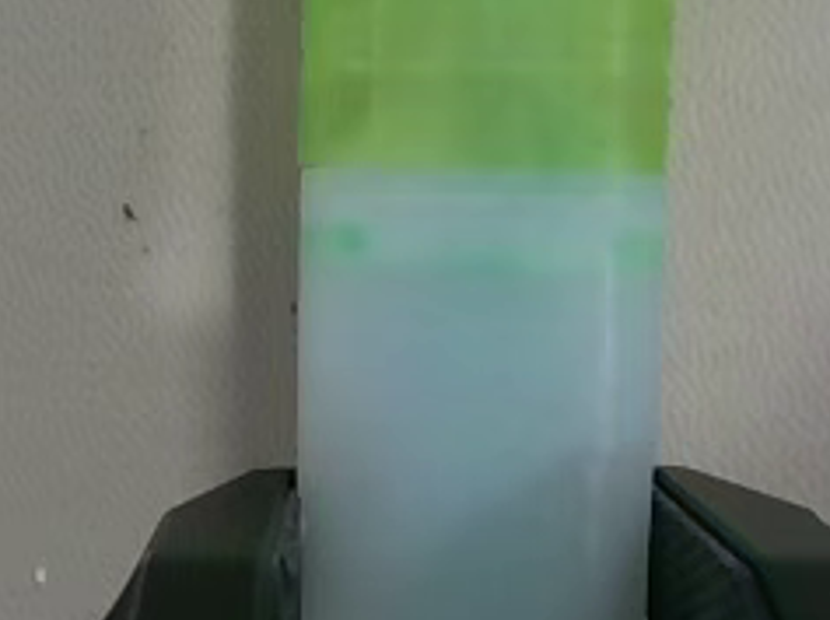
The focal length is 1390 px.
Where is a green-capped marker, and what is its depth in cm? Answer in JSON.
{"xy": [481, 450], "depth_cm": 9.4}
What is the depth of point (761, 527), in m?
0.088
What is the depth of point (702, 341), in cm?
9.9
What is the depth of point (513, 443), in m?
0.094
